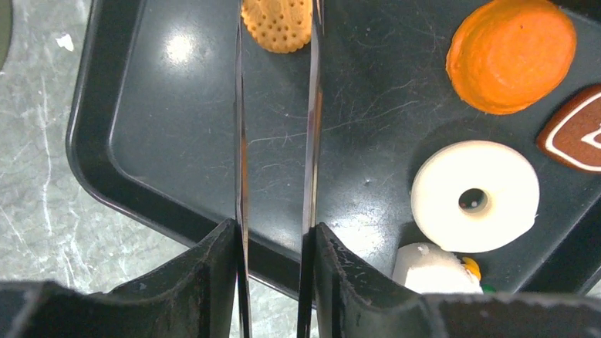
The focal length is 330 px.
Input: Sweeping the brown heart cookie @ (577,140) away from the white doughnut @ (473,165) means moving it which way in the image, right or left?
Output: right
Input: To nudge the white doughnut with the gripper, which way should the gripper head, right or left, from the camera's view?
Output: right
